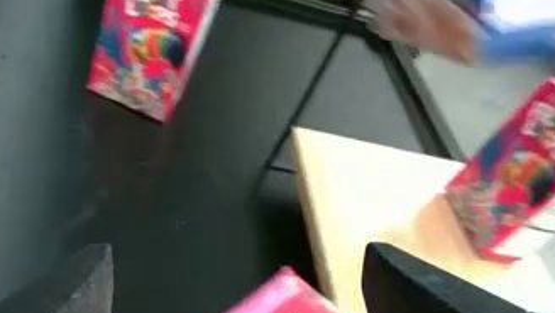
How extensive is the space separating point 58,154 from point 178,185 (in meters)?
0.09

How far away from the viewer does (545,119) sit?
412 millimetres

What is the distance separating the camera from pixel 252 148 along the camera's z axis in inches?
19.52

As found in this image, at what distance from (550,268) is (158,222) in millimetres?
2034

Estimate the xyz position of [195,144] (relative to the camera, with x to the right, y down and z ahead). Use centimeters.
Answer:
(-7.1, -1.0, 46.8)

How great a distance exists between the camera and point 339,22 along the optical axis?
2.458ft

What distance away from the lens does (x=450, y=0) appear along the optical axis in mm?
246

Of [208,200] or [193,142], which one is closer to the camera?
[208,200]

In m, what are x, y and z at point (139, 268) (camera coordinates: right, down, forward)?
(-0.092, 0.074, 0.356)

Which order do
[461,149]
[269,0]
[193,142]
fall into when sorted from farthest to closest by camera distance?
[269,0]
[461,149]
[193,142]

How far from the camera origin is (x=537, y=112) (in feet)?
1.37

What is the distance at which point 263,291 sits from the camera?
232mm

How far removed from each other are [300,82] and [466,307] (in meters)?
0.54

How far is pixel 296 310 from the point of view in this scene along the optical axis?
0.23 m

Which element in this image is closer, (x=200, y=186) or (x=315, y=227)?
(x=315, y=227)

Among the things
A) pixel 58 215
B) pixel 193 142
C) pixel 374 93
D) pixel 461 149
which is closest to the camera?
pixel 58 215

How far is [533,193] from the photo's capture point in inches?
16.02

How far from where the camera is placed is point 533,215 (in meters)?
0.41

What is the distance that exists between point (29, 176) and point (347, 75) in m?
0.40

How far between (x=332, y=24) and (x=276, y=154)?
1.035 feet

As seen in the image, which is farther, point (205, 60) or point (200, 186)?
point (205, 60)

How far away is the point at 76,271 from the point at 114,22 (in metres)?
0.37

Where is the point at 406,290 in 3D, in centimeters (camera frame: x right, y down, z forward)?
(2.1, 2.2, 9.2)
